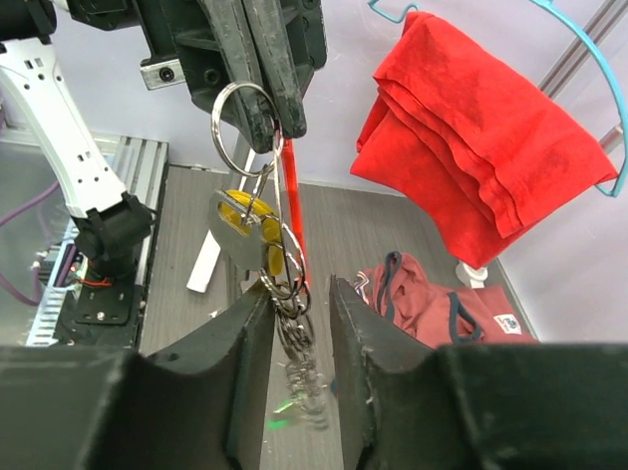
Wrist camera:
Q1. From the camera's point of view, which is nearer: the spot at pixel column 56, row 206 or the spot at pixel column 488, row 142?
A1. Should be the spot at pixel column 488, row 142.

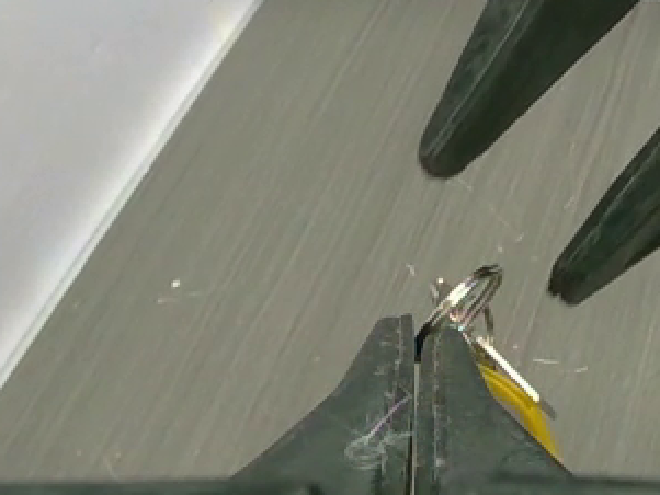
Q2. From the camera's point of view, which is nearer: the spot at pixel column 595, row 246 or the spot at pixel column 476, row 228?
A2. Should be the spot at pixel column 595, row 246.

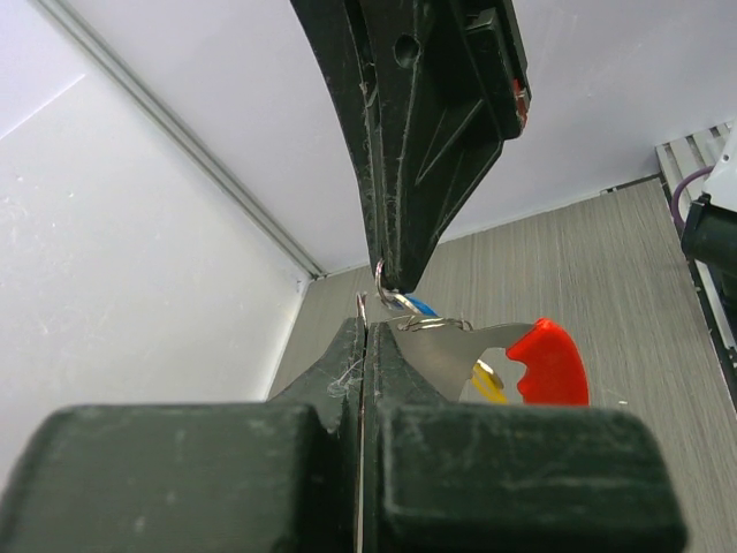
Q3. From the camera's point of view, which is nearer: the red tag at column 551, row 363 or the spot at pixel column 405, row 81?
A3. Should be the spot at pixel column 405, row 81.

